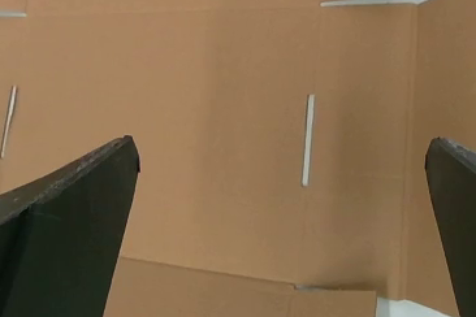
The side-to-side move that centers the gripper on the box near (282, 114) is 0.003 m to the right.
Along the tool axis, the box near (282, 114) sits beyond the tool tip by 0.121 m.
